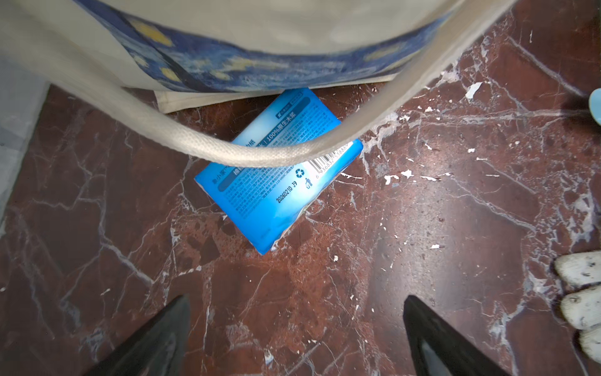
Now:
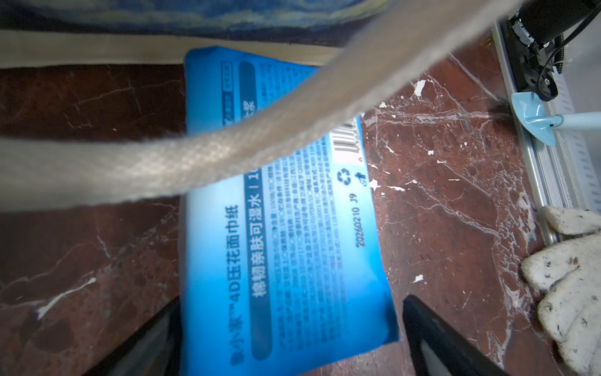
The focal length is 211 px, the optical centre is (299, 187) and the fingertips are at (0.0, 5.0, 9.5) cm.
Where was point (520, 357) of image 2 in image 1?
[527, 330]
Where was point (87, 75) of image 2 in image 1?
[238, 104]
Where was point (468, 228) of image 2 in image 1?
[497, 218]
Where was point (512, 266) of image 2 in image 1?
[545, 258]
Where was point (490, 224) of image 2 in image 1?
[526, 218]
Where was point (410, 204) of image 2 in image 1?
[439, 192]
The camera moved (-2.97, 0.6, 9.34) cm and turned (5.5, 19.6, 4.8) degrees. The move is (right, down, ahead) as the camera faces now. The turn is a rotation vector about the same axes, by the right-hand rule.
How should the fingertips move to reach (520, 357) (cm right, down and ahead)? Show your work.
In image 1: (527, 330)
Lens distortion: small
Corrected for the turn = (527, 330) rotated by (-5.5, -19.6, -4.8) degrees = (426, 307)
Disparity in x = 426 − 520 = -94 px
Pixels from centre = 426 − 299 = 127 px
Depth = (focal length × move right − pixels from centre × move ahead) ÷ disparity = (211 × (-2.97) − 127 × 9.34) ÷ (-94) = (-626.67 − 1186.18) ÷ (-94) = -1812.85 ÷ (-94) = 19.3 cm
Right of the camera ≈ 20.4 cm
Down from the camera ≈ 14.7 cm
From the fingertips = (right, down, depth) − fingertips = (20.4, 14.7, 19.3) − (0.0, 5.0, 9.5) = (20.4, 9.7, 9.8) cm
Between the fingers? no
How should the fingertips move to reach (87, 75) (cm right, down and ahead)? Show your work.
In image 1: (238, 104)
Lens distortion: small
Corrected for the turn = (238, 104) rotated by (-5.5, -19.6, -4.8) degrees = (144, 123)
Disparity in x = 144 − 87 = 57 px
Pixels from centre = 144 − 299 = -155 px
Depth = (focal length × move right − pixels from centre × move ahead) ÷ disparity = (211 × (-2.97) − (-155) × 9.34) ÷ 57 = (-626.67 − (-1447.7)) ÷ 57 = 821.03 ÷ 57 = 14.4 cm
Right of the camera ≈ -14.5 cm
Down from the camera ≈ -7.2 cm
From the fingertips = (right, down, depth) − fingertips = (-14.5, -7.2, 14.4) − (0.0, 5.0, 9.5) = (-14.5, -12.2, 4.9) cm
Between the fingers? no
